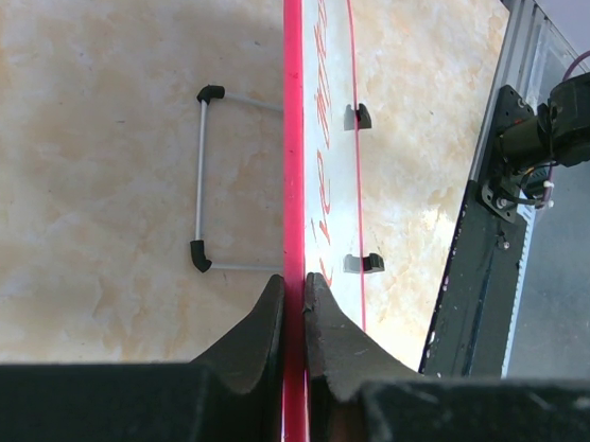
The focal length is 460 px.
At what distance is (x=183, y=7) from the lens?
398mm

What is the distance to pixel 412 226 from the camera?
0.50m

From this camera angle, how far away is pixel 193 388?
0.111 feet

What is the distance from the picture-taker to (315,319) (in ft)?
0.34

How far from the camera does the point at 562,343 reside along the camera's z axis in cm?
61.0

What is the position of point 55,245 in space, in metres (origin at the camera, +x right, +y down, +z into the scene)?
(-0.162, 0.017, 0.310)

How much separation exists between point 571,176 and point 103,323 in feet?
2.30

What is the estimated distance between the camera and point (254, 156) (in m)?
0.41

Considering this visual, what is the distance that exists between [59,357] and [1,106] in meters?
0.17

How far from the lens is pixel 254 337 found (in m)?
0.09

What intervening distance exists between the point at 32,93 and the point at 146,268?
0.479 ft

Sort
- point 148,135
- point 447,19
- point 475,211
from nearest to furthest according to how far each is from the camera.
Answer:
point 148,135 < point 475,211 < point 447,19

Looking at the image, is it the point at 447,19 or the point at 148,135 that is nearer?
the point at 148,135

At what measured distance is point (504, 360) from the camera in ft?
1.75

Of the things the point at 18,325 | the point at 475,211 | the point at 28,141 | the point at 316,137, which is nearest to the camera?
the point at 316,137

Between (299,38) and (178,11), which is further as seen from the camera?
(178,11)

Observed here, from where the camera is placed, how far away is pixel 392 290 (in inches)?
18.35

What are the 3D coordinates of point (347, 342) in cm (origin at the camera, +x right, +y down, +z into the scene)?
(1.0, 2.4, 9.0)

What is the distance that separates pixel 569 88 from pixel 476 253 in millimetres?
212

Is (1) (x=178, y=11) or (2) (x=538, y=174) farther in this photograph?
(2) (x=538, y=174)

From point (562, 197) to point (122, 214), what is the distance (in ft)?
2.08

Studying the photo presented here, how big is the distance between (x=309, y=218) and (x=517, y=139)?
511 mm

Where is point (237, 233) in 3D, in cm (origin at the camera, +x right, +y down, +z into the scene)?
(-4.8, 1.1, 38.4)
